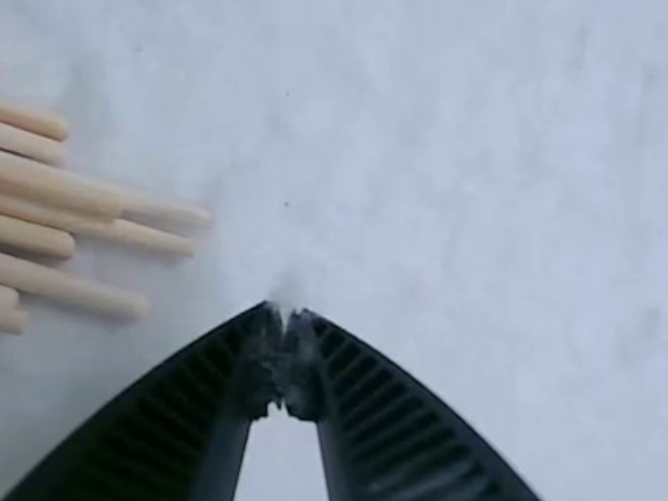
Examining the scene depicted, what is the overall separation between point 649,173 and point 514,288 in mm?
56

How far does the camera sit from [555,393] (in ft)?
0.584

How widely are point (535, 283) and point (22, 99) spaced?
0.420 ft

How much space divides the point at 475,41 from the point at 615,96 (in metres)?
0.044

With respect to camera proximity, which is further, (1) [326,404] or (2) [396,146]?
(2) [396,146]

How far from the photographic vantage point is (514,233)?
0.598ft

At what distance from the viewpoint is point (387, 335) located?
0.549 feet

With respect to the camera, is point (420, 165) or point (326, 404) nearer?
point (326, 404)

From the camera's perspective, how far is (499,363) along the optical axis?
0.175 m

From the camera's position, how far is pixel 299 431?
157 mm

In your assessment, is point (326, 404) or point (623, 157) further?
point (623, 157)

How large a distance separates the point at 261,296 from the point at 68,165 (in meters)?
0.050

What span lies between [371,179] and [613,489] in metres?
0.098

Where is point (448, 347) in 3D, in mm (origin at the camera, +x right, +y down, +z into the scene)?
(28, 24, 172)

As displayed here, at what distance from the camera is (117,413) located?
0.348 feet

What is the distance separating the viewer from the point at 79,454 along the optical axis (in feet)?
0.323

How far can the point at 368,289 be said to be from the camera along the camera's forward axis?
0.167 m

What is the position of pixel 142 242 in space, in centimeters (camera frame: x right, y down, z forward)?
(-4.1, -0.2, 15.2)

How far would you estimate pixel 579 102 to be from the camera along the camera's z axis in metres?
0.195

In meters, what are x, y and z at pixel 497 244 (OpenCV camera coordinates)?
(0.042, -0.002, 0.180)

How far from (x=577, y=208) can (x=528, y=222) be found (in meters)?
0.016
